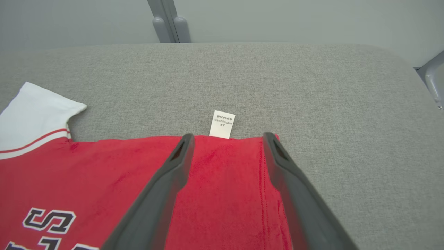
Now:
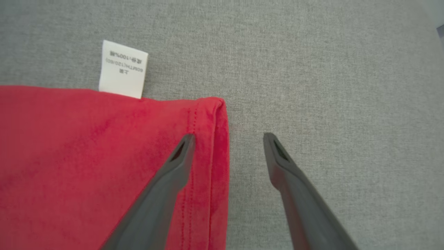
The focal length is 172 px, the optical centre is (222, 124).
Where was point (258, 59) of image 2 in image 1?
[290, 110]
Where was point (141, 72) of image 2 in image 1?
[231, 124]
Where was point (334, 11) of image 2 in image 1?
[332, 75]
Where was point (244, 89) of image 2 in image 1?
[284, 128]
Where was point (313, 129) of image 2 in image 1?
[333, 149]
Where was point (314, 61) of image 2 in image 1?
[325, 107]
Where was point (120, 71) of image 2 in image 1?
[221, 124]
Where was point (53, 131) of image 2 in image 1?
hidden
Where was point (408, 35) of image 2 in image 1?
[390, 80]
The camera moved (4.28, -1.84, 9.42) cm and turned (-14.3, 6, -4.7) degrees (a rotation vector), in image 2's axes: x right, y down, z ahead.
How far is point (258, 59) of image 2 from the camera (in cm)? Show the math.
Same point in image 1: (290, 110)
Lens distortion: small
Without the rotation = (290, 110) rotated by (14.3, -6, 4.7) degrees = (275, 71)
Disparity in x = 275 - 258 = 17 px
Pixels from centre = 275 - 222 = 53 px
Depth = (focal length · move right - pixels from centre · move ahead) / disparity = (172 · 4.28 - 53 · 9.42) / 17 = (736.16 - 499.26) / 17 = 236.9 / 17 = 13.9 cm
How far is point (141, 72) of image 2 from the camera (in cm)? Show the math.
Same point in image 1: (231, 124)
Lens distortion: small
Without the rotation = (231, 124) rotated by (14.3, -6, 4.7) degrees = (215, 80)
Disparity in x = 215 - 141 = 74 px
Pixels from centre = 215 - 222 = -7 px
Depth = (focal length · move right - pixels from centre · move ahead) / disparity = (172 · 4.28 - (-7) · 9.42) / 74 = (736.16 - (-65.94)) / 74 = 802.1 / 74 = 10.8 cm
